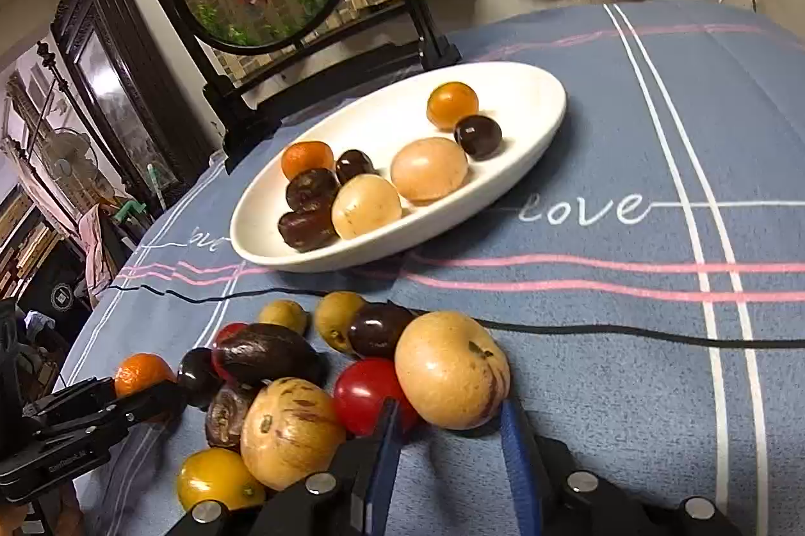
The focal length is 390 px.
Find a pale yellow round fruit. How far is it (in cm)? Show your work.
Location: (453, 371)
Opposite edges: (415, 318), (487, 420)
Span in the image = sqrt((487 - 415)^2 + (420 - 318)^2) = 125 px
Physical span: about 4.0 cm
Depth = focal length * physical span / span in the image = 390 * 4.0 / 125 = 12.5 cm
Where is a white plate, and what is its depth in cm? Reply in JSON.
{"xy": [524, 97], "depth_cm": 25.8}
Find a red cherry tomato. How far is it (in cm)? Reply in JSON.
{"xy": [364, 383], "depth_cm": 13.1}
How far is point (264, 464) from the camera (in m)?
0.12
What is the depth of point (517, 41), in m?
0.39
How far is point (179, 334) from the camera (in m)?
0.26
